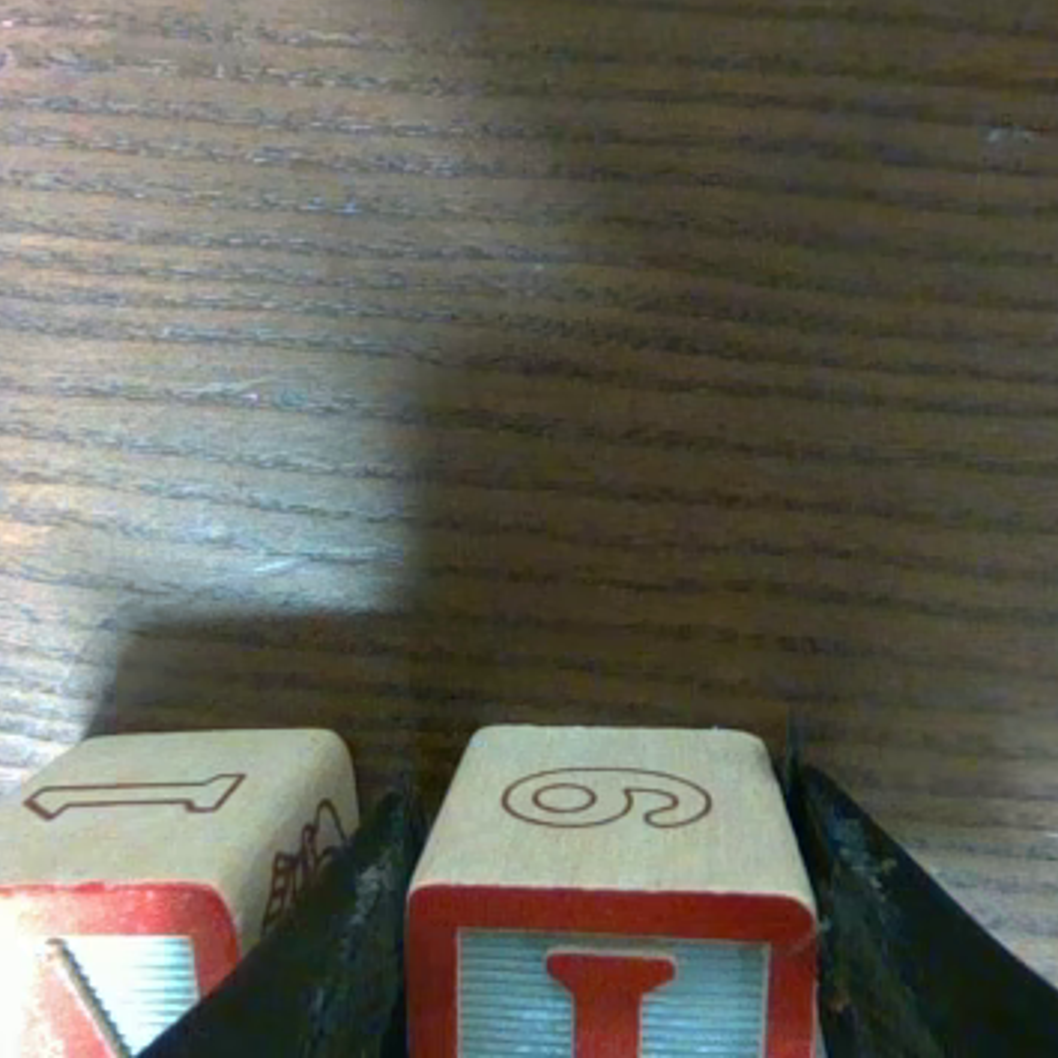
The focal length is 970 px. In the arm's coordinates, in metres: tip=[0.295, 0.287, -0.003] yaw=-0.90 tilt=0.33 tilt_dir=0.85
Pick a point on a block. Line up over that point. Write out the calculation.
Block: pixel (611, 895)
Where the gripper would land: (583, 872)
Error right in the image ~ 0.004 m
Error up in the image ~ 0.008 m (measured in the arm's xy plane; from this camera angle, the point appears below the landing spot)
Image right, in the arm's axes = (cos(yaw), sin(yaw)) = (cos(-0.90), sin(-0.90)) = (0.622, -0.783)
Image up, in the arm's axes = (-sin(yaw), cos(yaw)) = (0.783, 0.622)
Move = error right * image right + error up * image up = 0.004 * (0.622, -0.783) + 0.008 * (0.783, 0.622) = (0.009, 0.002) m
Target = tip + move = (0.295, 0.287) + (0.009, 0.002) = (0.304, 0.289) m
Length of the move = sqrt(0.009**2 + 0.002**2) = 0.009 m
Lined up before the move (within 0.02 m)? 0.009 < 0.02, so yes
